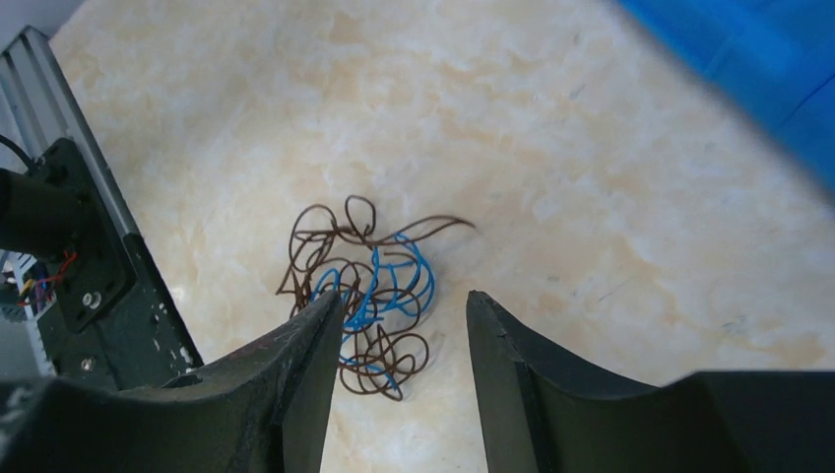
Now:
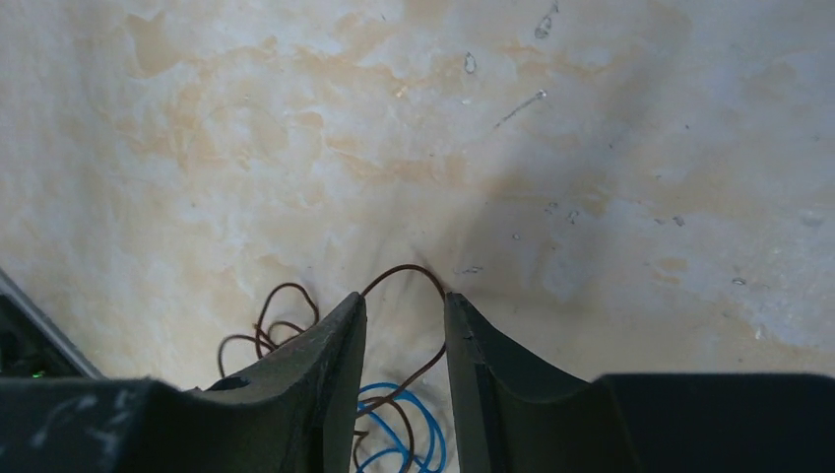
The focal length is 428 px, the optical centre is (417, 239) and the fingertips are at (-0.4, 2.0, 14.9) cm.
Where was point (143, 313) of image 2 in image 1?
[217, 180]
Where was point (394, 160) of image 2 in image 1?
[473, 129]
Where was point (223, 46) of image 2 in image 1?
[394, 46]
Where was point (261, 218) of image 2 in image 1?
[366, 139]
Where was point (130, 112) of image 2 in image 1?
[303, 57]
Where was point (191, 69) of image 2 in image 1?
[366, 49]
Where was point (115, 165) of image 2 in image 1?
[267, 82]
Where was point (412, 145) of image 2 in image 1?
[487, 125]
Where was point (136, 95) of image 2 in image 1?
[315, 49]
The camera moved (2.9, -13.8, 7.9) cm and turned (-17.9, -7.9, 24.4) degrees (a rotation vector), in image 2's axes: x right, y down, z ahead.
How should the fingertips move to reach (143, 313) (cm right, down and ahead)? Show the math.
In image 1: (217, 180)
Lens distortion: small
Corrected for the turn = (217, 180) rotated by (17.9, 7.9, -24.4) degrees = (239, 125)
Parallax in y = 125 − 313 = -188 px
Pixels from centre = 125 − 239 = -114 px
Depth = (focal length × move down − pixels from centre × move ahead) ÷ parallax = (428 × (-13.8) − (-114) × 7.9) ÷ (-188) = (-5906.4 − (-900.6)) ÷ (-188) = -5005.8 ÷ (-188) = 26.6 cm
Right of the camera ≈ -17.3 cm
Down from the camera ≈ 4.7 cm
From the fingertips = (right, down, depth) − fingertips = (-17.3, 4.7, 26.6) − (-0.4, 2.0, 14.9) = (-16.9, 2.7, 11.7) cm
Between the fingers? no
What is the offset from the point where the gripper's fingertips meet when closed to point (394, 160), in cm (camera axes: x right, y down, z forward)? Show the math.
In image 1: (473, 129)
Lens distortion: small
Corrected for the turn = (473, 129) rotated by (17.9, 7.9, -24.4) degrees = (455, -63)
Parallax in y = -63 − 160 = -223 px
Pixels from centre = -63 − 239 = -302 px
Depth = (focal length × move down − pixels from centre × move ahead) ÷ parallax = (428 × (-13.8) − (-302) × 7.9) ÷ (-223) = (-5906.4 − (-2385.8)) ÷ (-223) = -3520.6 ÷ (-223) = 15.8 cm
Right of the camera = (x − centre x) × depth ÷ focal length = (394 − 417) × 15.8 ÷ 428 = -0.8 cm
Down from the camera = (y − centre y) × depth ÷ focal length = (160 − 239) × 15.8 ÷ 428 = -2.9 cm
From the fingertips = (right, down, depth) − fingertips = (-0.8, -2.9, 15.8) − (-0.4, 2.0, 14.9) = (-0.4, -4.9, 0.9) cm
Between the fingers? no
